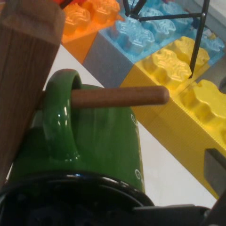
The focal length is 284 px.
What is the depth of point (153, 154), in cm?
51.3
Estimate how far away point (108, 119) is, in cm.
15.8
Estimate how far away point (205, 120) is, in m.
0.827
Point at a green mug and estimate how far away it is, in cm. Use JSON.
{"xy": [100, 146], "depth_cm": 14.2}
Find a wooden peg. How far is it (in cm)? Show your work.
Pixel: (121, 96)
Opposite edges: (71, 99), (169, 94)
Size in the image = sqrt((169 - 71)**2 + (99 - 94)**2) = 98 px
Real size ~ 4.4 cm
Depth = focal length * real size / size in the image = 284 * 4.4 / 98 = 12.8 cm
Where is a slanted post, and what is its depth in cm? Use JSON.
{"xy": [18, 93], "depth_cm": 12.0}
